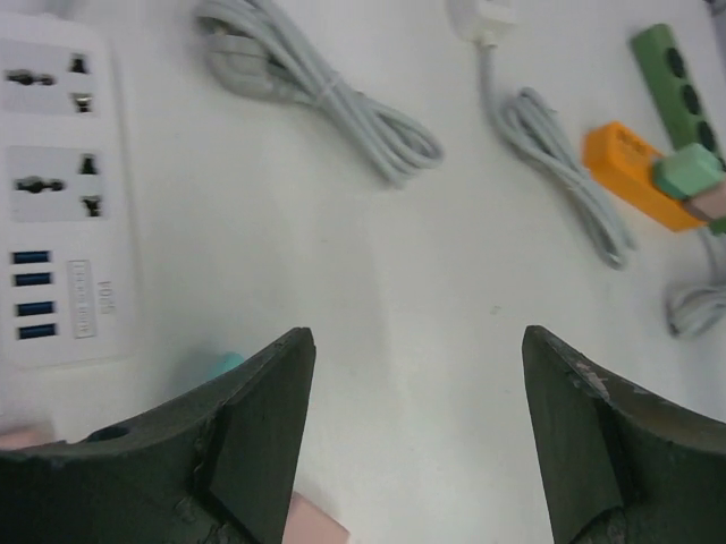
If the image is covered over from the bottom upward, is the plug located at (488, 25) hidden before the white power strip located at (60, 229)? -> No
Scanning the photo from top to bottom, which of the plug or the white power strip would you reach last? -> The white power strip
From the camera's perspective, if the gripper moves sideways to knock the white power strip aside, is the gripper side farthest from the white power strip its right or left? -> Right
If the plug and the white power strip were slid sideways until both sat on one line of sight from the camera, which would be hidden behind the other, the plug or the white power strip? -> The plug
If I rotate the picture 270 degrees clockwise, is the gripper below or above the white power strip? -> Above
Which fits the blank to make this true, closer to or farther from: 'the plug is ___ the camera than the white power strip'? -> Farther from
